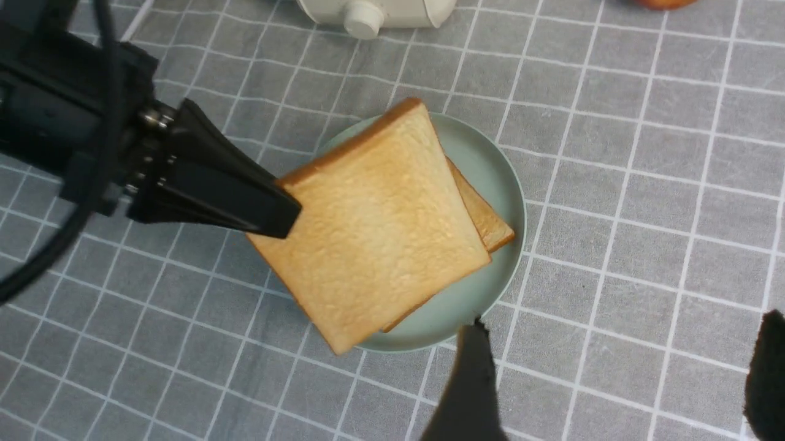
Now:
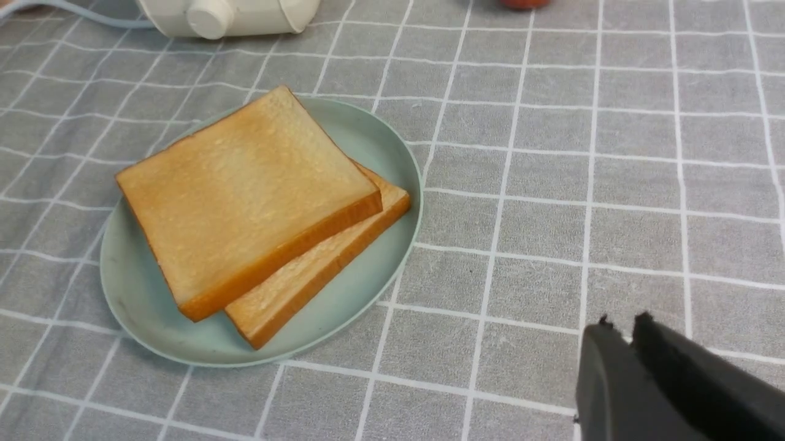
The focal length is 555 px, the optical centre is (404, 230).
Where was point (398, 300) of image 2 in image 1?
[523, 304]
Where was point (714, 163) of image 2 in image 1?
out of view
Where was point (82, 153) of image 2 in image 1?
[261, 139]
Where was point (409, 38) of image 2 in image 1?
[542, 32]
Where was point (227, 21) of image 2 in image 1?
[379, 25]
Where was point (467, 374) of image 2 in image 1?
[574, 372]
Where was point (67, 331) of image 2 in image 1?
[277, 299]
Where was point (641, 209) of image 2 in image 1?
[737, 245]
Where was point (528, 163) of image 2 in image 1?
[643, 187]
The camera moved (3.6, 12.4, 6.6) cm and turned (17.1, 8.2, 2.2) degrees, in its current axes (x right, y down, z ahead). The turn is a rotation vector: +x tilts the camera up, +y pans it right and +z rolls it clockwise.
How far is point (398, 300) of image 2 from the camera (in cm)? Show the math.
In image 1: (523, 304)
Lens distortion: small
Corrected for the turn = (523, 304) rotated by (-17.1, -8.2, -2.2) degrees = (454, 478)
Shift in y = 478 - 300 = 178 px
Pixels from centre = 478 - 230 = 248 px
Depth = (focal length * move down - pixels from centre * move ahead) / shift = (555 * 12.4 - 248 * 6.6) / 178 = (6882 - 1636.8) / 178 = 5245.2 / 178 = 29.5 cm
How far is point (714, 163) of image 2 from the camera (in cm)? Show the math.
In image 1: out of view, so can't triangulate
Depth: about 31.8 cm
